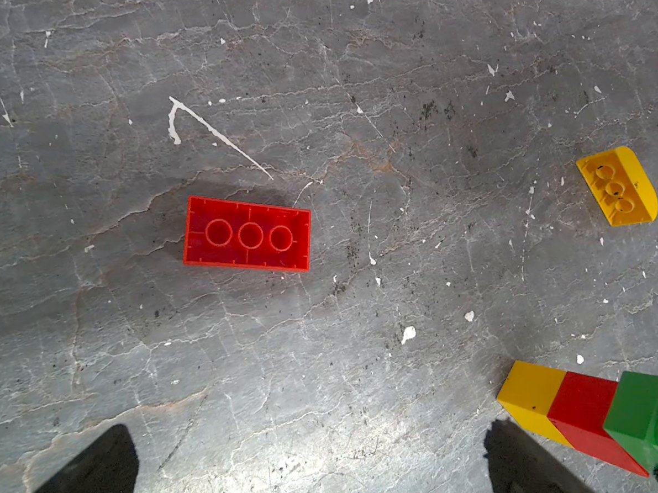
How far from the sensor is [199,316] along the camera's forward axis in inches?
7.67

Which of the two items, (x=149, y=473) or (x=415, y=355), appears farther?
(x=415, y=355)

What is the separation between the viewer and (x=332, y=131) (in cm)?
23.6

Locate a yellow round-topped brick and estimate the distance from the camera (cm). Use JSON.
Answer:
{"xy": [616, 187], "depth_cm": 31.6}

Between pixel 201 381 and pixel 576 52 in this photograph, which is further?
pixel 576 52

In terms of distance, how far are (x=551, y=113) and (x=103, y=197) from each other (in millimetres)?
340

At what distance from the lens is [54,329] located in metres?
0.169

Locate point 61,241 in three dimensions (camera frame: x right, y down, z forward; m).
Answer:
(-0.130, -0.002, 0.173)

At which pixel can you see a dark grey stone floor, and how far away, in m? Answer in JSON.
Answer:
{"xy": [301, 69], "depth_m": 0.232}

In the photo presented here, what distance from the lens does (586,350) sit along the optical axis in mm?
307

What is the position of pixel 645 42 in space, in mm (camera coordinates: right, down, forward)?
(317, -193, 385)

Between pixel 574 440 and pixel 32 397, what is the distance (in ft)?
0.967

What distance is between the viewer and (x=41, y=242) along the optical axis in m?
0.170

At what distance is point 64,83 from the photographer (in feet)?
0.588

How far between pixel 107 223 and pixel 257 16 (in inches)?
5.69

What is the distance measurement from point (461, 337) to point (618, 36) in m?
0.330

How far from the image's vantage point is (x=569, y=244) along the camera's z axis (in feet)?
1.021

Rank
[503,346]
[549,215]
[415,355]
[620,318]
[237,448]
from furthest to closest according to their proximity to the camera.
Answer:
[620,318] → [549,215] → [503,346] → [415,355] → [237,448]

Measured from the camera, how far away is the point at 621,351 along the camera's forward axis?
32.3cm
